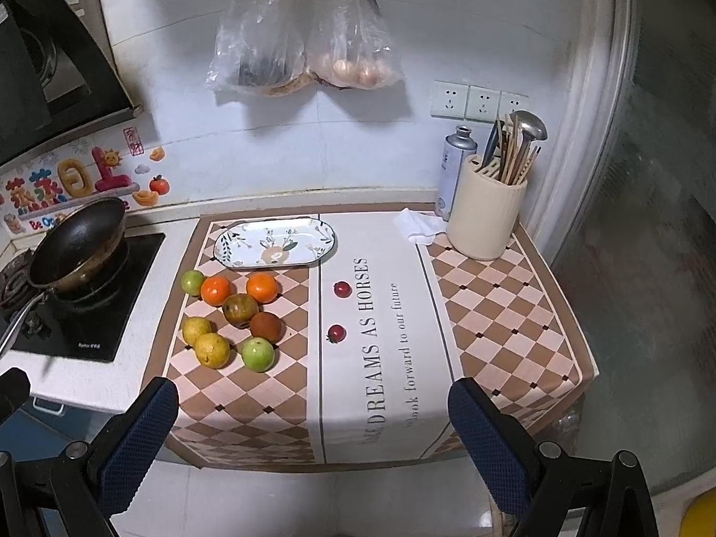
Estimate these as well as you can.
How far off is the patterned oval plate located at (302, 241) from the yellow fruit located at (211, 348)? 0.337 m.
Which of the patterned oval plate and the green fruit located at (258, 352) is the camera farther from? The patterned oval plate.
Need the patterned oval plate's length. 0.276 m.
Work out whether the yellow fruit located at (211, 348) or the pan is the more distant one. The pan.
